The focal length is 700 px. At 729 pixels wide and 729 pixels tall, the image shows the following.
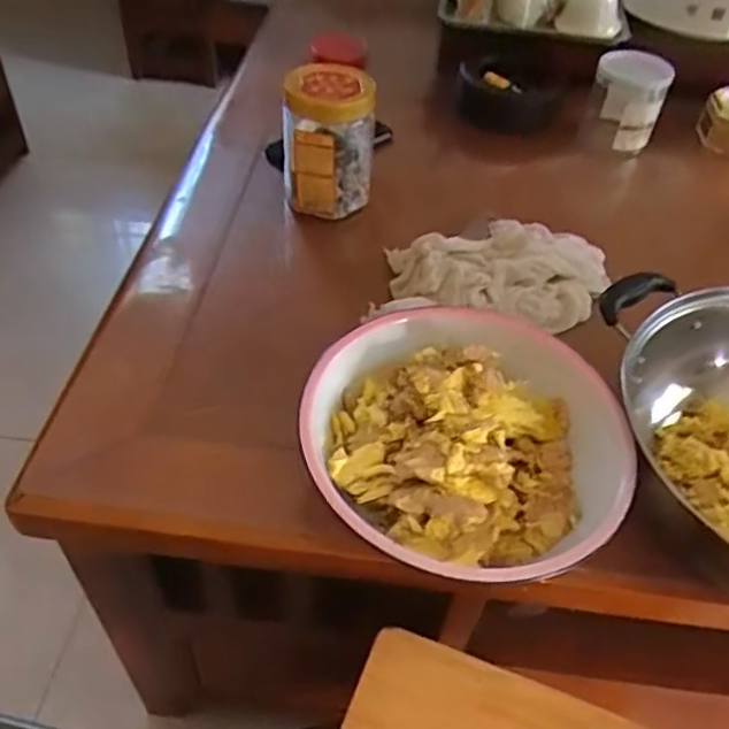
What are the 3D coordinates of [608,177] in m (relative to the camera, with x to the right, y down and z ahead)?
(0.312, -0.239, 0.890)

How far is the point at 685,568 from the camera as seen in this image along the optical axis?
47.5 centimetres

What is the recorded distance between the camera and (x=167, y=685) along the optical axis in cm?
70.7

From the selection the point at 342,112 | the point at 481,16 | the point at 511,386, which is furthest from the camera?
the point at 481,16

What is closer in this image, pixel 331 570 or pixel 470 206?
pixel 331 570

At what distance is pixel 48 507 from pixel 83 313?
923 mm

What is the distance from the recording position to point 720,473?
19.92 inches

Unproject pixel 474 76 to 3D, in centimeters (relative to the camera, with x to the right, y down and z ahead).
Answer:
(14.9, -39.2, 94.7)

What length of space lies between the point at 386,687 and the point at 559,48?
2.768ft

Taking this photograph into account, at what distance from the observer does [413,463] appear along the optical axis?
44.3cm

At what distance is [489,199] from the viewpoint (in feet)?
4.191

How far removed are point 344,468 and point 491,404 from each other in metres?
0.111

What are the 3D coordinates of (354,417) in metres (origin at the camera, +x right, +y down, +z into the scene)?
(-0.007, 0.038, 0.499)

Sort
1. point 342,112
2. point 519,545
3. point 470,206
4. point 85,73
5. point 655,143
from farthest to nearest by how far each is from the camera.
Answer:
point 85,73
point 470,206
point 655,143
point 342,112
point 519,545

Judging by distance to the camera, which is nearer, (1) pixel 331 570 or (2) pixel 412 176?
(1) pixel 331 570

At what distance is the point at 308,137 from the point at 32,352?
0.861 m

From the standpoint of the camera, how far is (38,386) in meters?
1.298

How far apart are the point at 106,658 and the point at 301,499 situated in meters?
0.816

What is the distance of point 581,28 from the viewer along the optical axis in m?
0.957

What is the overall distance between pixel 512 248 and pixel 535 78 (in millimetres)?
401

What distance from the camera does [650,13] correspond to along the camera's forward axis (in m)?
0.982

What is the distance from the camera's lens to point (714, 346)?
55.2 centimetres
